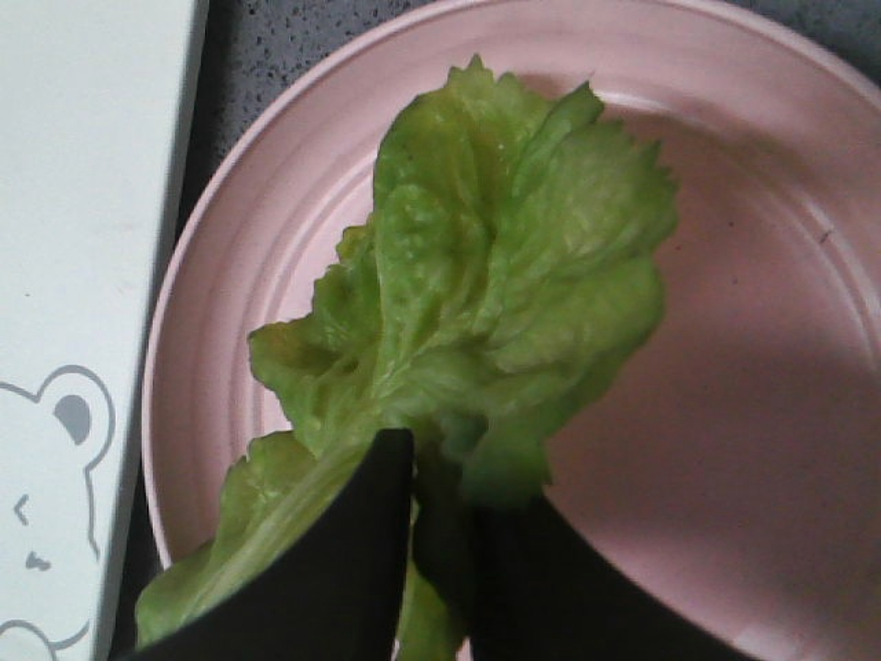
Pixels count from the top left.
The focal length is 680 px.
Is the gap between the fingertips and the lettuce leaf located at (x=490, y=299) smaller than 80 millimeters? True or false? true
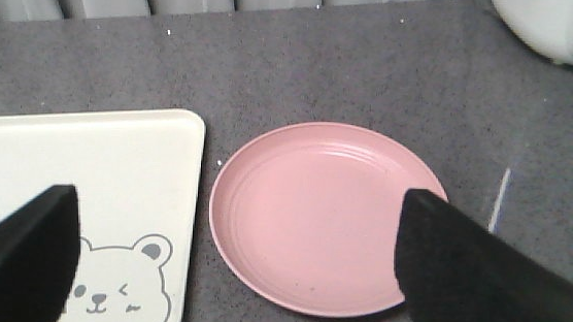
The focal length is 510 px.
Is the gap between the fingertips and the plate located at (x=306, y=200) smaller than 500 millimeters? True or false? true
